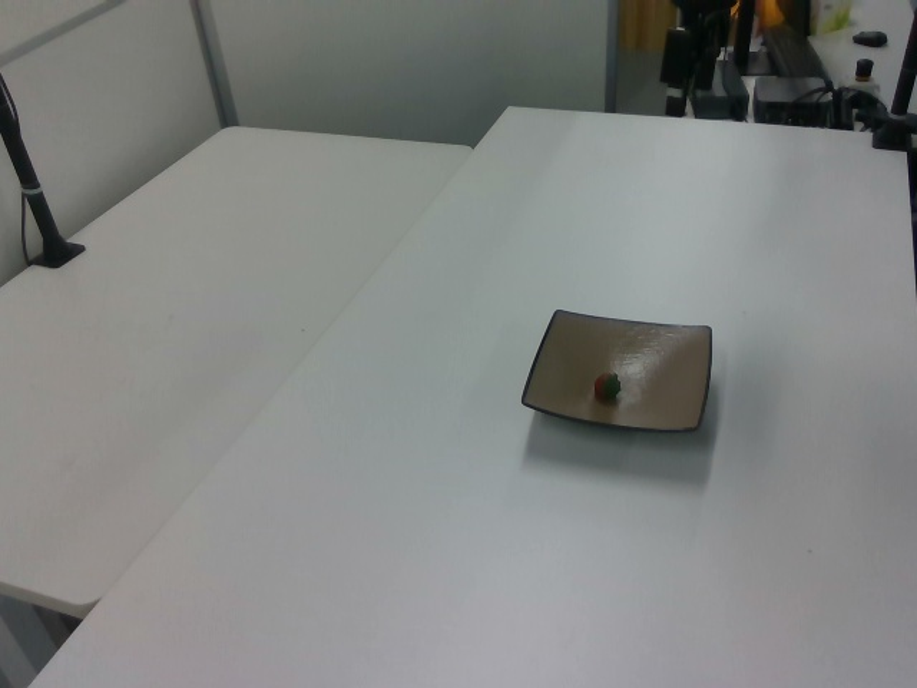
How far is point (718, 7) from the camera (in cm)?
93.9
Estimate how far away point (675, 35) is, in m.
0.94
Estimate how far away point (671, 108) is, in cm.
100.0
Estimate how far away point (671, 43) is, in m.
0.94
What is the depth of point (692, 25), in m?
0.95
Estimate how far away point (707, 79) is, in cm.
106.1
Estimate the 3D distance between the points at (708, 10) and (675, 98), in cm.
9.7
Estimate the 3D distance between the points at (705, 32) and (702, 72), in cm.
9.5
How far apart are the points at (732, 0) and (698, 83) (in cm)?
13.7
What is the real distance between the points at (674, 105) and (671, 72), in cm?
3.7
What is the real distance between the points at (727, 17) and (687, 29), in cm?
11.2
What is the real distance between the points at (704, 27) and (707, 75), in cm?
9.8
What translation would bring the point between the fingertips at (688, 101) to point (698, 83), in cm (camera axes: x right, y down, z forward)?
1.9, -2.9, 2.7
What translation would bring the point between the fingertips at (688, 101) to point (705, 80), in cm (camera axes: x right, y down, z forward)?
2.6, -3.0, 2.1
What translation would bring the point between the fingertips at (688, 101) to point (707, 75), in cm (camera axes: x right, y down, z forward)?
2.7, -3.6, 1.6
